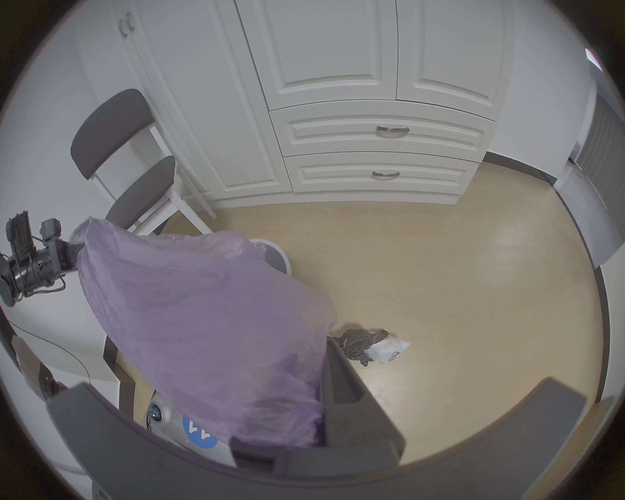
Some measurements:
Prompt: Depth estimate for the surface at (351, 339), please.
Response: Its depth is about 407mm.

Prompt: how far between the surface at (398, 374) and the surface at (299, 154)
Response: 813mm

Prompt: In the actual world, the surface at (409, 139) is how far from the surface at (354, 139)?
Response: Straight line: 190mm.

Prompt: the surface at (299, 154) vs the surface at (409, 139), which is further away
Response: Probably the surface at (299, 154).

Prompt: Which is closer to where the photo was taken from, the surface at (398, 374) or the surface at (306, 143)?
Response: The nearer one is the surface at (398, 374).

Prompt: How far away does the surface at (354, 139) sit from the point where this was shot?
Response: Roughly 506mm.

